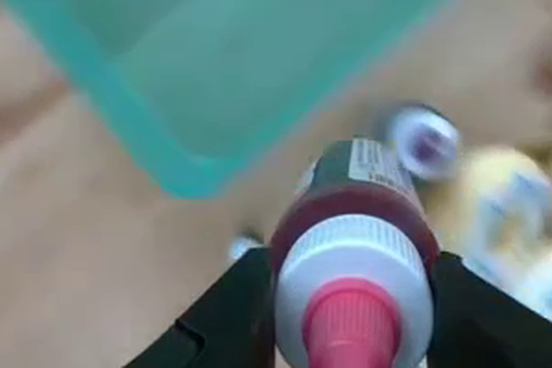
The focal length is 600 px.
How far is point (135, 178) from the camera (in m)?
0.342
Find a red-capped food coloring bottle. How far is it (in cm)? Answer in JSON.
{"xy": [355, 250], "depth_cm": 8.8}
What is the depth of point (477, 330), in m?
0.078
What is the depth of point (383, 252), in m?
0.088
